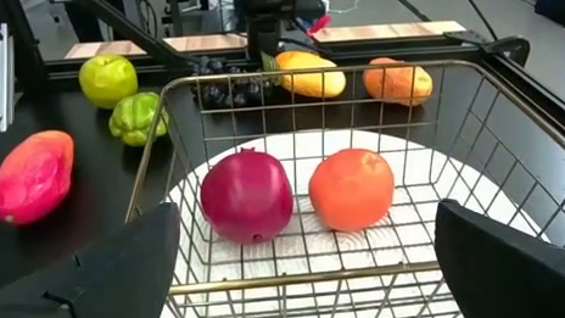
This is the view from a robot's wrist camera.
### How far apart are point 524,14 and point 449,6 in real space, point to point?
0.571 metres

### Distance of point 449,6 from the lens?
3.255 metres

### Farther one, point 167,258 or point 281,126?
Point 281,126

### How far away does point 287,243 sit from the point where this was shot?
0.359 metres

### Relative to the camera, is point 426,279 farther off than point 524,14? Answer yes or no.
No

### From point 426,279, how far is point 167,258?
0.283 metres

